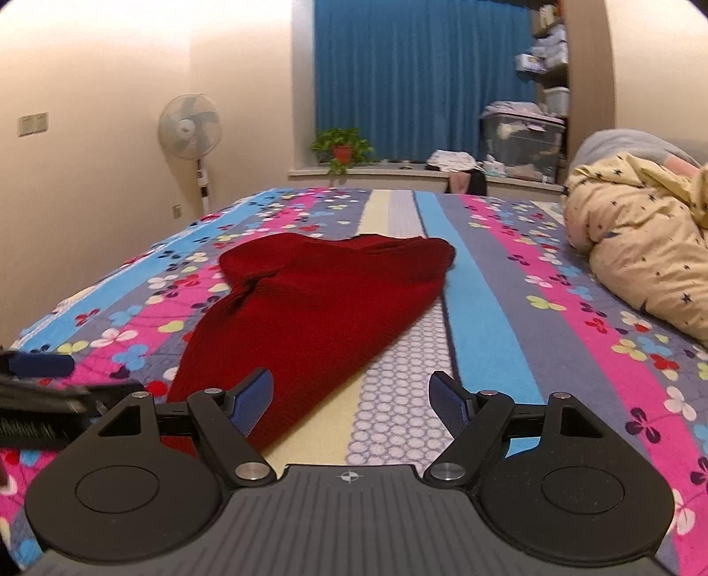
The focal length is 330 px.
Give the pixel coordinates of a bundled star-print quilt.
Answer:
(642, 248)

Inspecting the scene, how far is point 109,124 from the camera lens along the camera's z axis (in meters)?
1.24

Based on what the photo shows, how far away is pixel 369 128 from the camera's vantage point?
2403 millimetres

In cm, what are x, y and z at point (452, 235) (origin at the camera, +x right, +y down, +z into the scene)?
(29.7, -18.1, 92.5)

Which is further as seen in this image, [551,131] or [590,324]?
[551,131]

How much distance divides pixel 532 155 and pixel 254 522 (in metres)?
2.35

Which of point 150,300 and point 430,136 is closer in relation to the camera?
point 150,300

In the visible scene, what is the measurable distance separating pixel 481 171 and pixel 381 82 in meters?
1.11

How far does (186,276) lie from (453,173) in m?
1.74

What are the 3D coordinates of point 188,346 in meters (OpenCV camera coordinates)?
(-0.209, 0.064, 0.393)

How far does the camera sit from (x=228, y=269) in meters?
0.61

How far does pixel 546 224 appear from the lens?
3.604 ft

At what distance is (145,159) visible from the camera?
1603 mm

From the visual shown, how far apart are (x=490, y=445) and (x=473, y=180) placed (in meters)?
2.10

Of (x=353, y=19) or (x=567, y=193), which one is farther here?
(x=353, y=19)

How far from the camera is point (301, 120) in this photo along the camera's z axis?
207.3cm

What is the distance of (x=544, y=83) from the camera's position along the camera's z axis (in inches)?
75.58

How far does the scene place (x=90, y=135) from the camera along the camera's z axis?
1.14m
